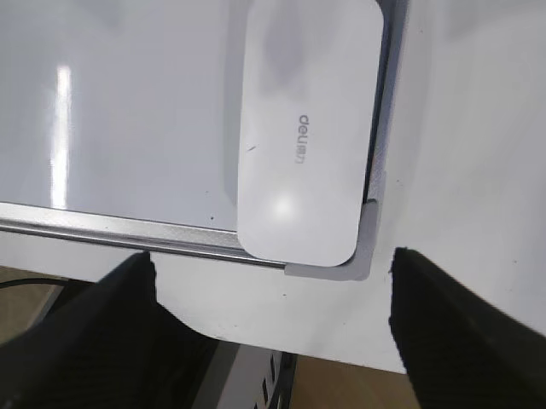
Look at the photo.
I need to point straight at the eraser at pixel <306, 128>. How much left/right, how much up/down? Use a full sentence.
Answer:
The horizontal and vertical correction to target the eraser at pixel <306, 128> is 0.7 inches to the right and 0.8 inches up.
How much reach is still needed along the approach axis to get level with the eraser at pixel <306, 128>? Use a full sentence.
Answer:
Along the gripper's pointing direction, the eraser at pixel <306, 128> lies ahead of the fingertips by 3.4 inches.
